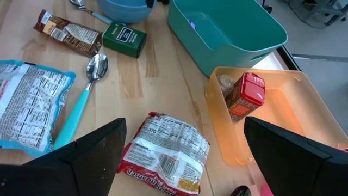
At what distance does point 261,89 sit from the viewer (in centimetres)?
32.9

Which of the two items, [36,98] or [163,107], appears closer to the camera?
[36,98]

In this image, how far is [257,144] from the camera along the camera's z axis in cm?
9.3

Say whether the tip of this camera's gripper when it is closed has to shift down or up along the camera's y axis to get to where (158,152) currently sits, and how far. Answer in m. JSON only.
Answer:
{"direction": "down", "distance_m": 0.066}

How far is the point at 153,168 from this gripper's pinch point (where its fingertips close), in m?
0.177

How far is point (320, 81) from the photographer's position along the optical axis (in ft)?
6.793

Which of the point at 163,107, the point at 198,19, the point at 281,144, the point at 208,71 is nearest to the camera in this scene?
the point at 281,144

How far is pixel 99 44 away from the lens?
0.384 metres

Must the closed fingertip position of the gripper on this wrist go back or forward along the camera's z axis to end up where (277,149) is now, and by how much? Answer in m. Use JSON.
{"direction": "back", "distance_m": 0.031}

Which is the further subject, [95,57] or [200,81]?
[200,81]

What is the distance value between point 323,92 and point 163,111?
236.8cm

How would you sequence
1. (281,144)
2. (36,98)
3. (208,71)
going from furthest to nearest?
(208,71) > (36,98) > (281,144)

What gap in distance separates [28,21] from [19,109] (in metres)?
0.245

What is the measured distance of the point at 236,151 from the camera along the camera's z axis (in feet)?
0.956

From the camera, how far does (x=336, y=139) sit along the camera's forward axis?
36.0 centimetres

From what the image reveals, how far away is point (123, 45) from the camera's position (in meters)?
0.370

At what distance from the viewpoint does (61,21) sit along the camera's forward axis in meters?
0.363

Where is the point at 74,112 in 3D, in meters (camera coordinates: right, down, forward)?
(-0.159, 0.025, 0.284)

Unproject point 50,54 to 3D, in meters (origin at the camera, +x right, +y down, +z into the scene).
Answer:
(-0.238, -0.082, 0.340)

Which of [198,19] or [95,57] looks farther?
[198,19]

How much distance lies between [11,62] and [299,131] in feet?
1.883

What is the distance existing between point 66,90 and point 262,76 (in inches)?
15.79

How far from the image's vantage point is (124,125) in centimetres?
10.3

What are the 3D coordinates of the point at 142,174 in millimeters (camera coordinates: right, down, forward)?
(-45, 113, 256)

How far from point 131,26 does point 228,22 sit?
0.896 feet

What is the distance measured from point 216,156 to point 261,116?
158mm

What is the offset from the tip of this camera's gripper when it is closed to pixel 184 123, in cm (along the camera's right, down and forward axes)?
(0.8, 2.5, 18.3)
